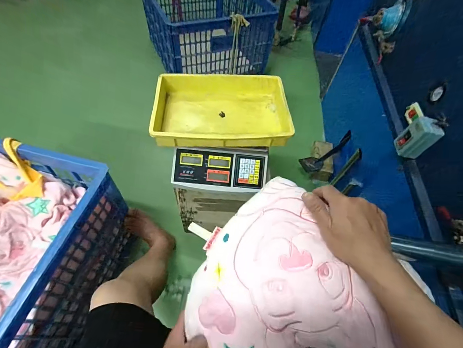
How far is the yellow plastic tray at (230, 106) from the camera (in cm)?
67.6
